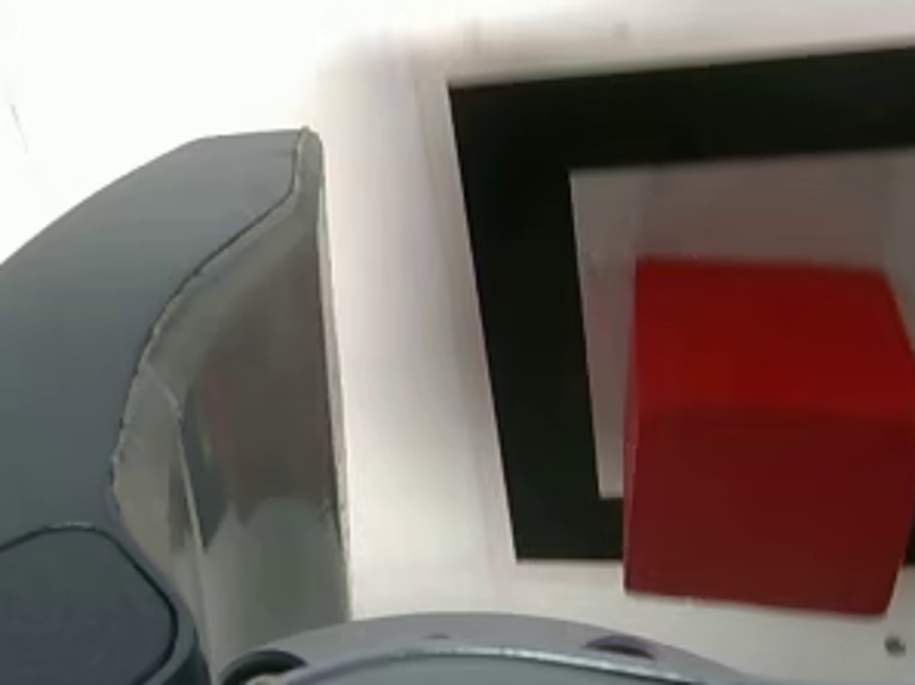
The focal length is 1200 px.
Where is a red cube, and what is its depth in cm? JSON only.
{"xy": [778, 422], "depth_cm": 16.9}
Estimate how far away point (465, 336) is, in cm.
22.3
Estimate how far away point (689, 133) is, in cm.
19.3
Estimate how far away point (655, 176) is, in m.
0.198
